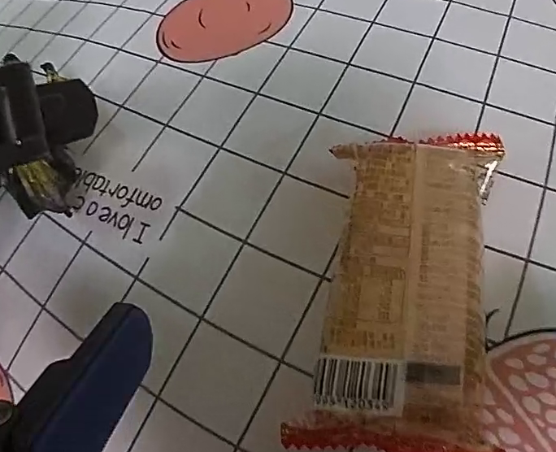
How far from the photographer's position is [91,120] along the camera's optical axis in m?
0.15

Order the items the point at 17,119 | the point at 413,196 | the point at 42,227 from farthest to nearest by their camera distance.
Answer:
the point at 42,227, the point at 413,196, the point at 17,119

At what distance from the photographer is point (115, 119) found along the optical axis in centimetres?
20.7

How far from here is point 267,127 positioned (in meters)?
0.19

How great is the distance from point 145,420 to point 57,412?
2.92 inches

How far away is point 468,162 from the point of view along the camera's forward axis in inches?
5.41

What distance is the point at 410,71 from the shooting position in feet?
0.62

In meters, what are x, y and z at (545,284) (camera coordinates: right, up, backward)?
(0.080, -0.020, -0.136)

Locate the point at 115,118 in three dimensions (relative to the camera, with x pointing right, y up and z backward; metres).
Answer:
(-0.072, 0.045, -0.207)

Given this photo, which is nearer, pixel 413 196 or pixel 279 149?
pixel 413 196

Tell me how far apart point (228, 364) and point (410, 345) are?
0.06m

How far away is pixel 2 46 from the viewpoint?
10.37 inches

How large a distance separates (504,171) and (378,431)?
0.10 metres

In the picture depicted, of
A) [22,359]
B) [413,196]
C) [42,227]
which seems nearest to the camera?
[413,196]

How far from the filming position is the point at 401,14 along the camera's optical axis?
8.12 inches

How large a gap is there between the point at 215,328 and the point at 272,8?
6.04 inches

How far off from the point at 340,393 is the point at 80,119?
0.348ft

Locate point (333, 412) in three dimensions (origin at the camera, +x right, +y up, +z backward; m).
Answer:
(0.012, -0.044, -0.111)

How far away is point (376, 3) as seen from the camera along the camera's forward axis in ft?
0.70

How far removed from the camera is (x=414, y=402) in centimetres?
10.6

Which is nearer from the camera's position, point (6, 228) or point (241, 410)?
point (241, 410)

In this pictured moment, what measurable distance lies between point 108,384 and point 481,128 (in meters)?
0.15

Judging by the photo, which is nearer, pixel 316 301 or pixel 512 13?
pixel 316 301
